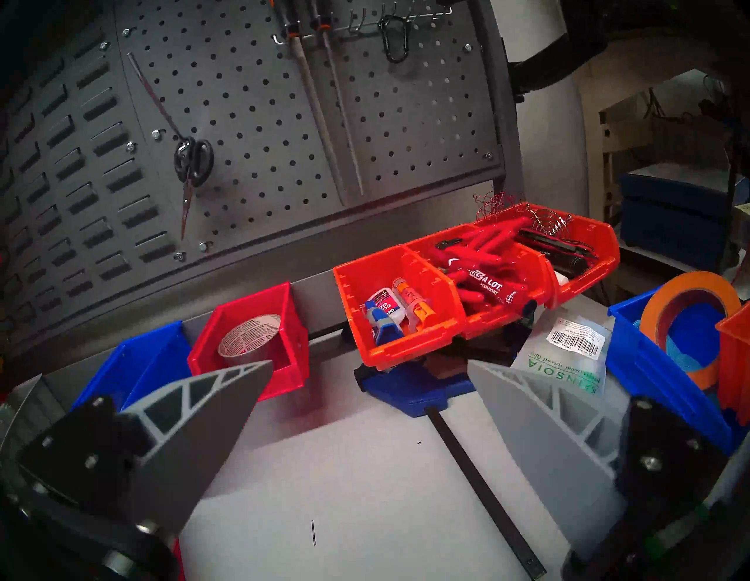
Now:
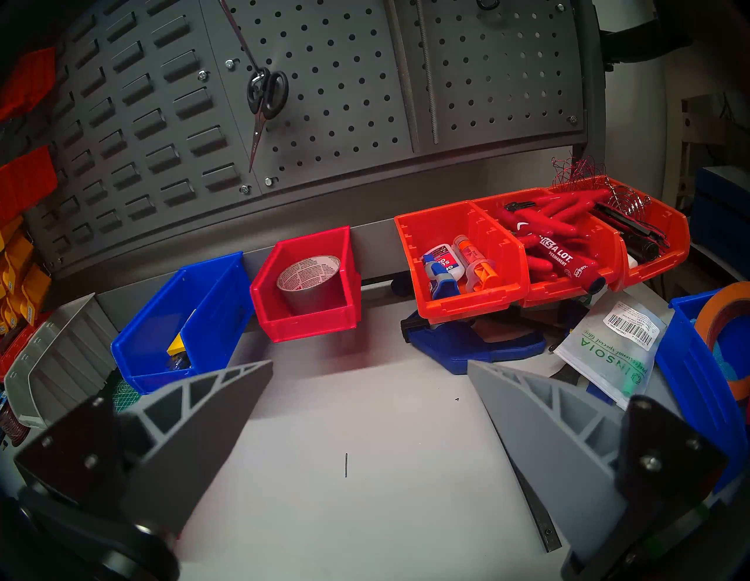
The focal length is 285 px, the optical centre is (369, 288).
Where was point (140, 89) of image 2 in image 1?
[72, 163]
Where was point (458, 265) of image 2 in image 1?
[400, 307]
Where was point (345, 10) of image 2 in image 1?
[263, 76]
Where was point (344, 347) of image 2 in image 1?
[298, 407]
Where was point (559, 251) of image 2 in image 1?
[489, 281]
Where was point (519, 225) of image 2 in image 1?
[451, 261]
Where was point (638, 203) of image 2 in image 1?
[560, 222]
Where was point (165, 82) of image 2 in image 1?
[95, 155]
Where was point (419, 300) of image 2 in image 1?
[361, 349]
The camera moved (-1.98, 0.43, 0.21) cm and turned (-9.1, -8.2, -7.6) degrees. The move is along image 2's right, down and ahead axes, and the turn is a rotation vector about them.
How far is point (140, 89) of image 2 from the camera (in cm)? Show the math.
Same point in image 1: (72, 163)
Lens distortion: too large to triangulate
Depth ~ 29.6 cm
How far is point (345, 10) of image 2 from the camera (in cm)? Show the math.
Same point in image 1: (263, 76)
Lens distortion: too large to triangulate
Depth ~ 27.3 cm
